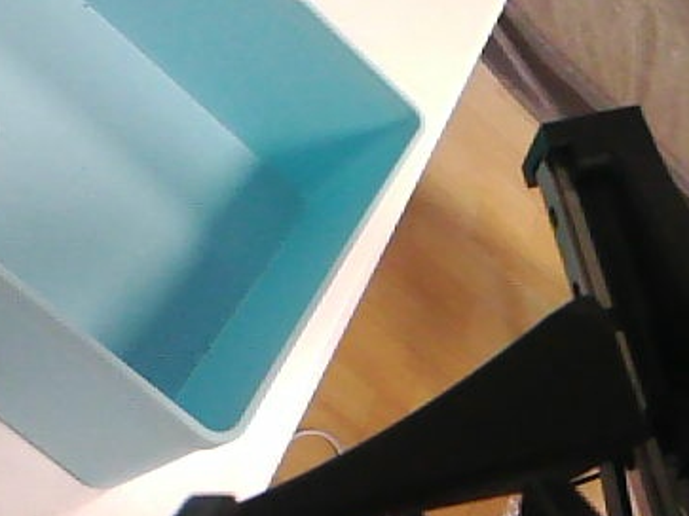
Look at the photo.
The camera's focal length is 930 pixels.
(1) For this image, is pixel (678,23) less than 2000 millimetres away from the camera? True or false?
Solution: True
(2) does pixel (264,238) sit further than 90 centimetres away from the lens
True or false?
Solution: False
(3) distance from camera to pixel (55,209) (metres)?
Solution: 0.447 metres
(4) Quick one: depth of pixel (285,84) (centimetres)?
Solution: 51.1 centimetres
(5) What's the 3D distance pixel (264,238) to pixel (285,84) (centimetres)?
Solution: 8.5 centimetres
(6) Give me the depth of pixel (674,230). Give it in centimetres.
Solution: 15.6 centimetres
